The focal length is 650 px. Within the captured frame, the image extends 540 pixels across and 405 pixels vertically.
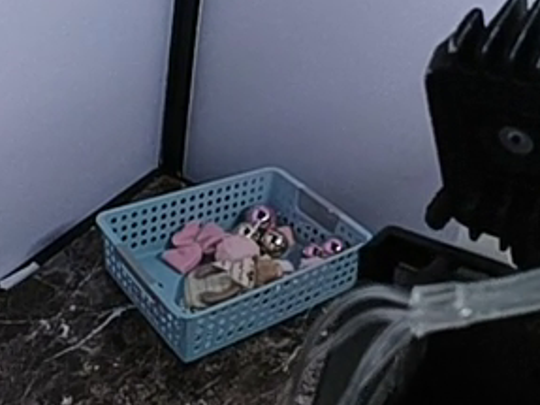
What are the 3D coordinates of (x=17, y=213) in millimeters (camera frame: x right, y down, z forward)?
(-323, 19, 788)

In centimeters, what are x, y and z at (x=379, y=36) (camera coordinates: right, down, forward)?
(15.2, -23.0, 87.0)

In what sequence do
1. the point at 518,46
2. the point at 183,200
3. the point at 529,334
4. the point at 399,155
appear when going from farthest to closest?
the point at 399,155 > the point at 183,200 > the point at 529,334 > the point at 518,46

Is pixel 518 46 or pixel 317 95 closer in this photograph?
pixel 518 46

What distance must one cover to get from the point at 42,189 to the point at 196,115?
336mm

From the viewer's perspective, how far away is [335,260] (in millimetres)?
790

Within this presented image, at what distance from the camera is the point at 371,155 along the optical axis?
956 millimetres

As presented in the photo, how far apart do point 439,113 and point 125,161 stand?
916 mm

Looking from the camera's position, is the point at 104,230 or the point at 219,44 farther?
the point at 219,44

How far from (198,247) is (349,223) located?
0.201 meters

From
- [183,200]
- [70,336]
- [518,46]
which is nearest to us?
[518,46]

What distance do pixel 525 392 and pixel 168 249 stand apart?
73.5 centimetres

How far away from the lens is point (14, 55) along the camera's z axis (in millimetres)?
688

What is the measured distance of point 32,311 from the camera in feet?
2.412

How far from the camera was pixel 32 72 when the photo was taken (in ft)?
2.382

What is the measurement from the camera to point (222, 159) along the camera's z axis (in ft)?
3.555

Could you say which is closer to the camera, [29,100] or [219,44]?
[29,100]

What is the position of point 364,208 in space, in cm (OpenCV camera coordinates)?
(14.6, 0.9, 100.2)

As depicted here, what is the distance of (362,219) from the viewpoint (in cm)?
101.1

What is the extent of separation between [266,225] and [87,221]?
268 millimetres

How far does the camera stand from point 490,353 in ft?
0.515

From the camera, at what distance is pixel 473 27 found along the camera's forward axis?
107mm

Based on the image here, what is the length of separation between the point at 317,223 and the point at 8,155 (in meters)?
0.419
